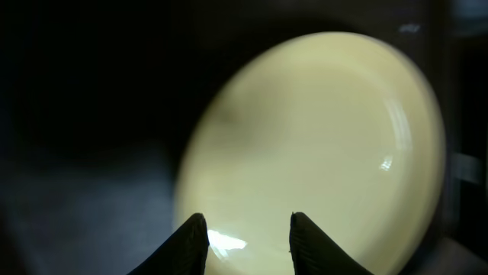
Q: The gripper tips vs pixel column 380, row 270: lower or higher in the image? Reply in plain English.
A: In the image, the gripper tips appear higher than pixel column 380, row 270.
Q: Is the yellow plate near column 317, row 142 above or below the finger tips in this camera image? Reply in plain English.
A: The yellow plate near column 317, row 142 appears above the finger tips in the camera image.
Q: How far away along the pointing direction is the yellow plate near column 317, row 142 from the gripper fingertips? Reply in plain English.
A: In the gripper's forward direction, the gap from the tips to the yellow plate near column 317, row 142 measures 7.1 cm.
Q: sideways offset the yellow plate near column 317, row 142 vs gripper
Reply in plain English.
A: Compared with the fingertips, the yellow plate near column 317, row 142 sits off to the side by 4.7 cm to the right.
